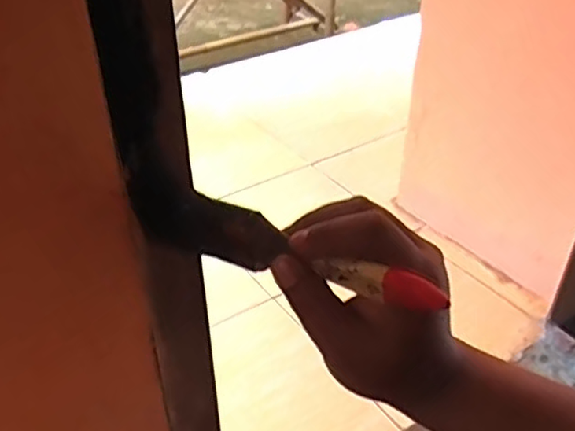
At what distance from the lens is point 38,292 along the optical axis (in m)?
0.315

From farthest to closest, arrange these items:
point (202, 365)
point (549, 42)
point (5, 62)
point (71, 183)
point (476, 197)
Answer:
point (476, 197) > point (549, 42) > point (202, 365) > point (71, 183) > point (5, 62)

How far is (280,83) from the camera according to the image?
204.9 centimetres

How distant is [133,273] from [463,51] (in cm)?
96.6

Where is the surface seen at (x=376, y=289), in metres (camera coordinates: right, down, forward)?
(0.043, 0.036, 0.292)

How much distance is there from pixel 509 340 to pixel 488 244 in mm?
225

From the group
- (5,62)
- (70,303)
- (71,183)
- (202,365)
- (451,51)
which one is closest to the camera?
(5,62)

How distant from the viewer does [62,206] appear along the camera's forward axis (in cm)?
30.2

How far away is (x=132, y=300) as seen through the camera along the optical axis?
0.363 metres

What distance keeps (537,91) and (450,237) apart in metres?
0.427

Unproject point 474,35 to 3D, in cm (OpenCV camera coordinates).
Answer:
(34.7, -33.4, 113.4)

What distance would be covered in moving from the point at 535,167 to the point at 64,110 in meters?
1.048

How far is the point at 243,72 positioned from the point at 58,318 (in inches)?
72.51

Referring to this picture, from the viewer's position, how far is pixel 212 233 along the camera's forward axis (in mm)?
337

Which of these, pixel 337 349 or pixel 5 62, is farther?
pixel 337 349

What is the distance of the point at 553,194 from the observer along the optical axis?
115.3cm

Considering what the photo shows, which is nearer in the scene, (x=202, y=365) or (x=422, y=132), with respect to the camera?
(x=202, y=365)

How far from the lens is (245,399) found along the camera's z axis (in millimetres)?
957

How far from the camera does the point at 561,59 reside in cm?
105.6

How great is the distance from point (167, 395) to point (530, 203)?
952 millimetres

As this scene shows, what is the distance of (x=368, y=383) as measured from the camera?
328 mm

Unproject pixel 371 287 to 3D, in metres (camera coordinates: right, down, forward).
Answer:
(0.041, 0.035, 0.293)

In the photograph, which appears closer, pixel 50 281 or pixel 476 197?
pixel 50 281
